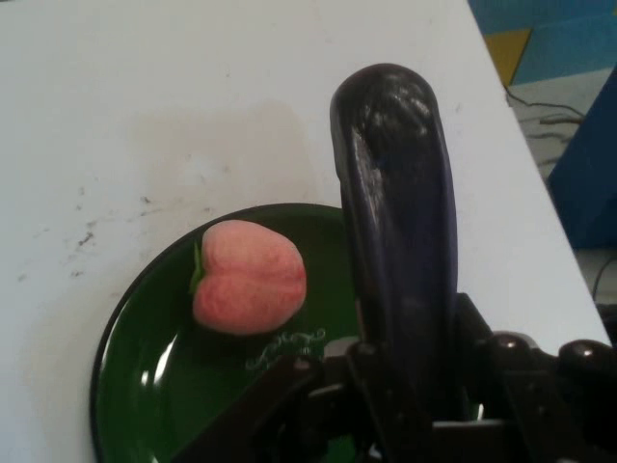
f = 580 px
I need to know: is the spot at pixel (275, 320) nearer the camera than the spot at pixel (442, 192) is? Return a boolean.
false
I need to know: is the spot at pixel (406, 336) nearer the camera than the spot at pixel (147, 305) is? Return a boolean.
true
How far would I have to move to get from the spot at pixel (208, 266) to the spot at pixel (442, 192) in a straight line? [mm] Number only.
195
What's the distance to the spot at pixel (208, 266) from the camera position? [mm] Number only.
342
